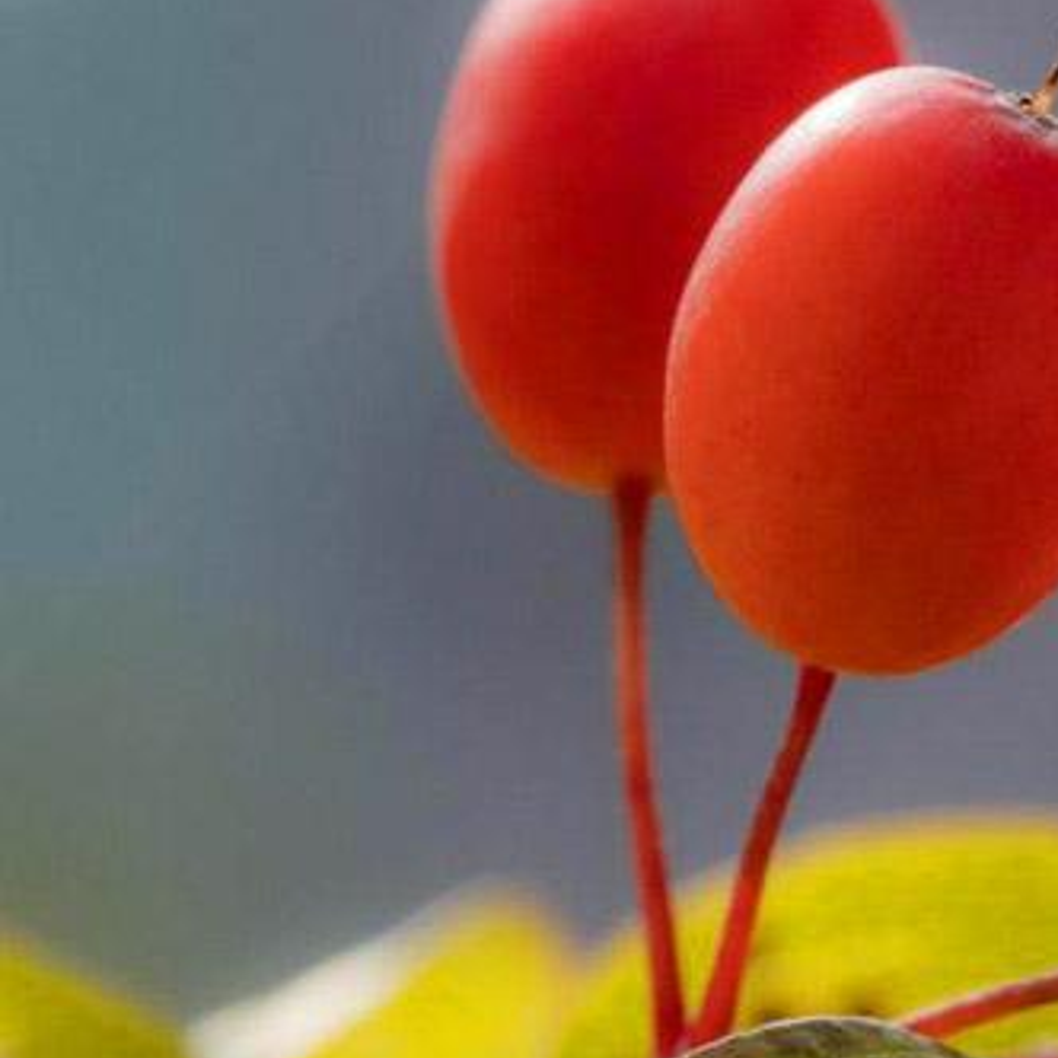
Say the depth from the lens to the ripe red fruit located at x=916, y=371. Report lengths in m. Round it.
Approx. 0.09 m
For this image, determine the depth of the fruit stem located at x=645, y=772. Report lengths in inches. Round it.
Approx. 4 in
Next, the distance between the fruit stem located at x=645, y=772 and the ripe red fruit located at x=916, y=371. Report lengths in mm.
Approx. 17 mm
